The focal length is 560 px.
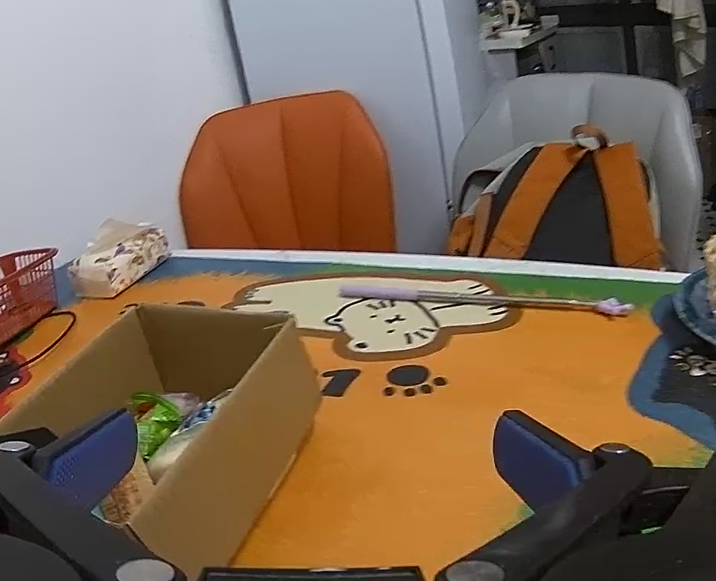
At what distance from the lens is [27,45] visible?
2.669 ft

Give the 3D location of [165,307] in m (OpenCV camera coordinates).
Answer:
(-0.154, 0.014, 0.434)

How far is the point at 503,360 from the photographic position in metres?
0.476

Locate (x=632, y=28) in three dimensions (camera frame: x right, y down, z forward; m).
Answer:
(1.576, -1.446, 2.645)

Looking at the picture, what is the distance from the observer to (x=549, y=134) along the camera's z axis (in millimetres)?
945

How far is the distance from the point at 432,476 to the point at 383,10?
1.053 m

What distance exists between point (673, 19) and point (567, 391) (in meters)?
2.397

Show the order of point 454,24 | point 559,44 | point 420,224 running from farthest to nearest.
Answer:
point 559,44
point 420,224
point 454,24

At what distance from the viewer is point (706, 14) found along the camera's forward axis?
2.364 metres

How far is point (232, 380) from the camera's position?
0.439 m

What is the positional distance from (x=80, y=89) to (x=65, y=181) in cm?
18.4

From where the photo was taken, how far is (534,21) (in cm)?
265.6

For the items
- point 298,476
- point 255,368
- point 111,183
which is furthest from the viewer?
point 111,183

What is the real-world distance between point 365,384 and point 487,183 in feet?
1.953

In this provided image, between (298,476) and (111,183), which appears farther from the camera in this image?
(111,183)

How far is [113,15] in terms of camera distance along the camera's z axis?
0.976 meters

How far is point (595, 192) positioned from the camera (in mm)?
810

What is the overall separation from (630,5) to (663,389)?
119.31 inches

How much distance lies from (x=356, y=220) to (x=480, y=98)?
49.9 cm

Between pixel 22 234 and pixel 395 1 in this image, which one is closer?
pixel 22 234

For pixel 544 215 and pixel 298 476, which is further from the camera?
pixel 544 215

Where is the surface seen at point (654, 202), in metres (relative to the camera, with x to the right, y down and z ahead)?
(0.458, -0.131, 0.772)

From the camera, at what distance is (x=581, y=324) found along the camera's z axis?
502 mm
